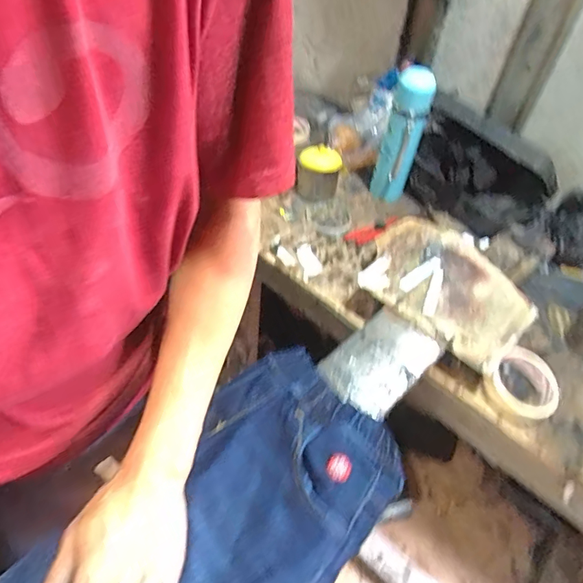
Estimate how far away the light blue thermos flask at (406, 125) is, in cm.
78.9
